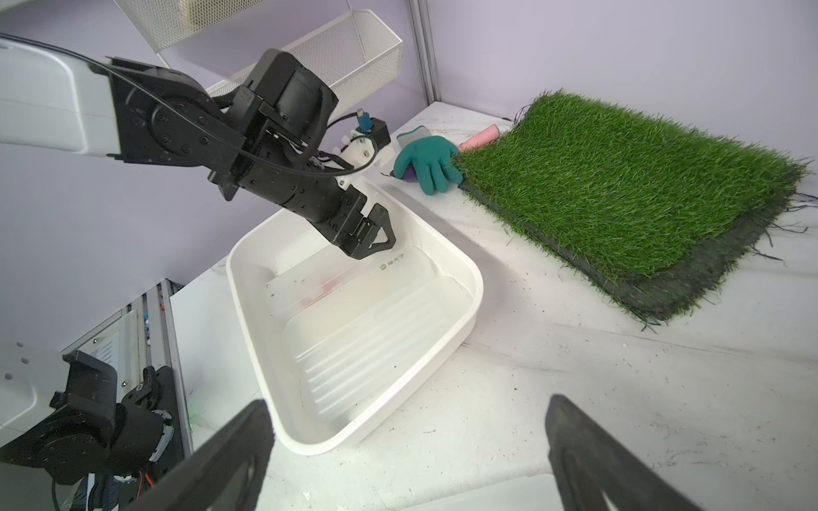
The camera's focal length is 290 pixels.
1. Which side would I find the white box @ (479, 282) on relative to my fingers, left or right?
I'd say right.
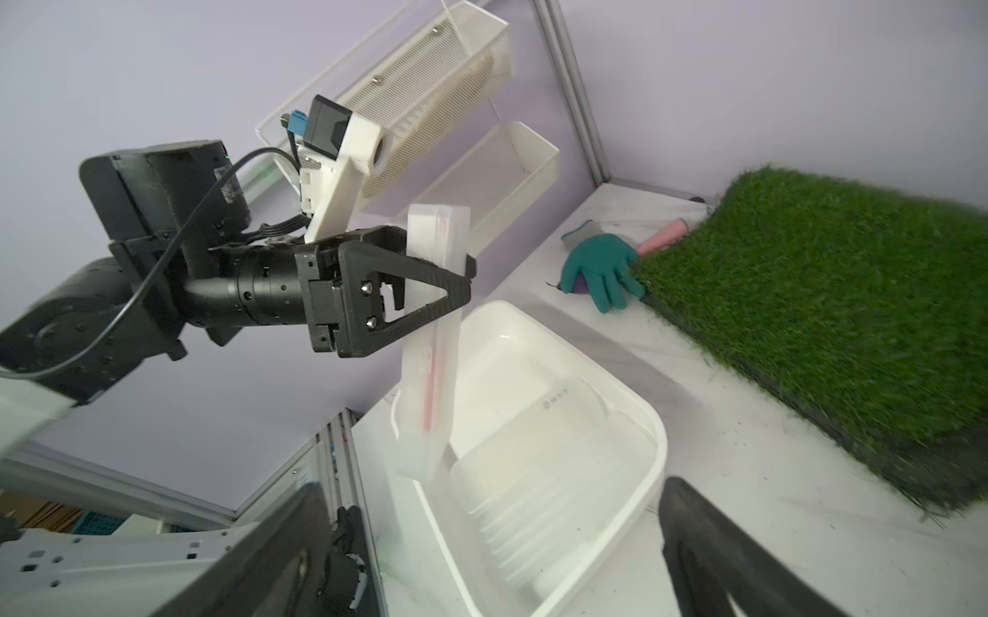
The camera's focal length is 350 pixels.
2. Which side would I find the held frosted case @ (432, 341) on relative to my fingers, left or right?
I'd say left.
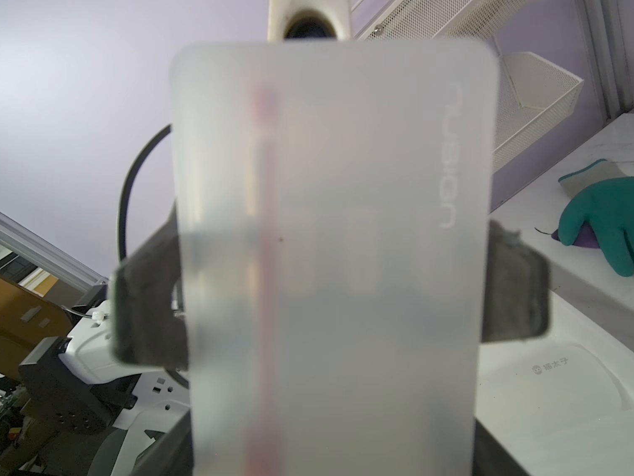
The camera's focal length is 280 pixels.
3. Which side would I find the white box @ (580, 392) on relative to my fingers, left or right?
I'd say right.
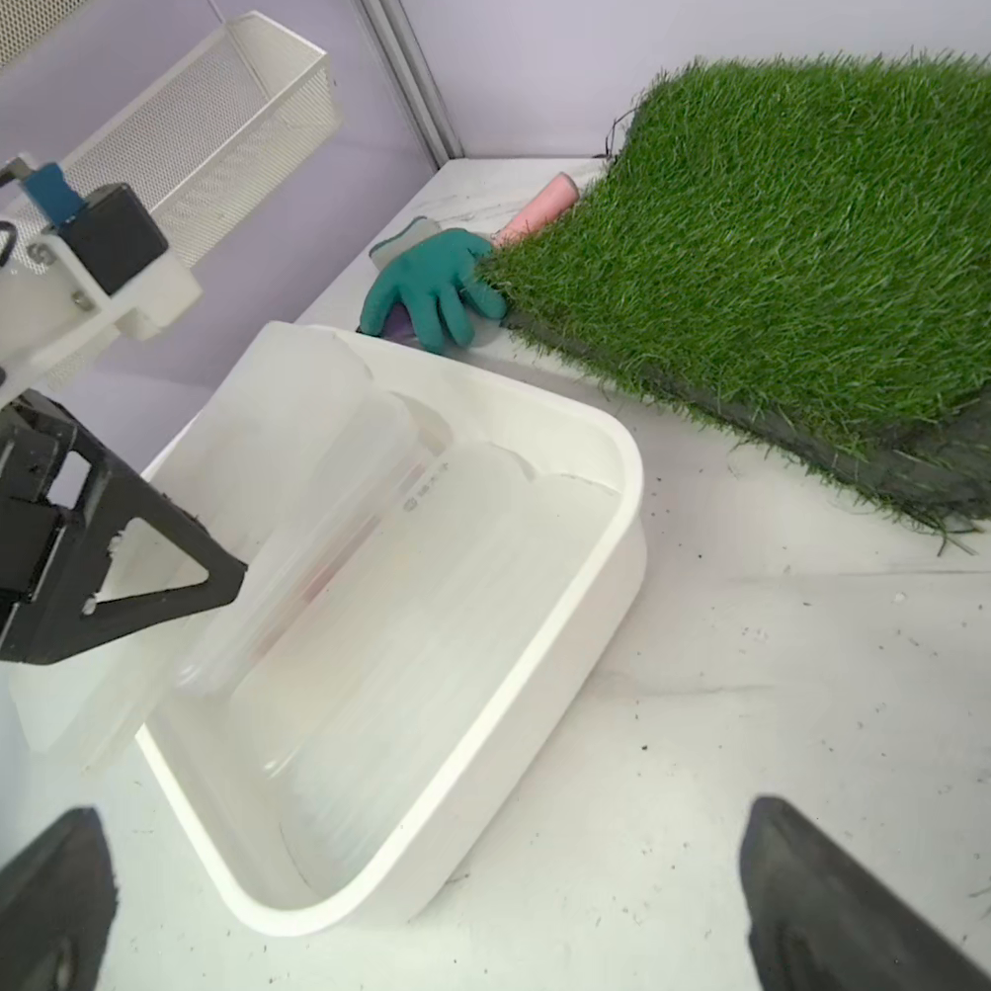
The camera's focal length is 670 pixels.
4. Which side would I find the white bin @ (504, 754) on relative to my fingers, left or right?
I'd say right.
